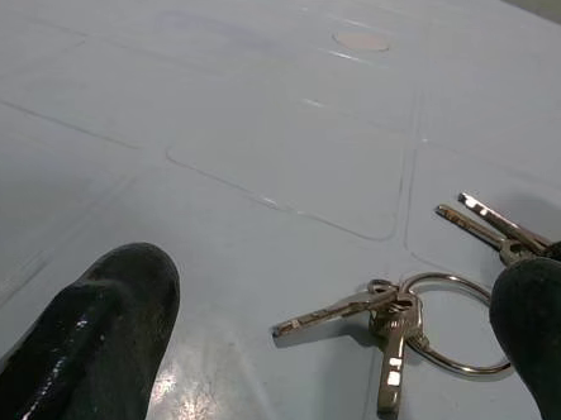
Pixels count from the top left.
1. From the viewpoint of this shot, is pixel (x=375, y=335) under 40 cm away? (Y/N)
Y.
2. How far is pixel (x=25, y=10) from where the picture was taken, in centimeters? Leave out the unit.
37.7
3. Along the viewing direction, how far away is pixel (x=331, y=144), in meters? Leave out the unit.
0.250
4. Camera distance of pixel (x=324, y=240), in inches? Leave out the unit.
7.2
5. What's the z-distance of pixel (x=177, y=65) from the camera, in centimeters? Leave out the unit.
31.9
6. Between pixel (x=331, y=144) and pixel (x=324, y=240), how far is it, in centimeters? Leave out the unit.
7.9
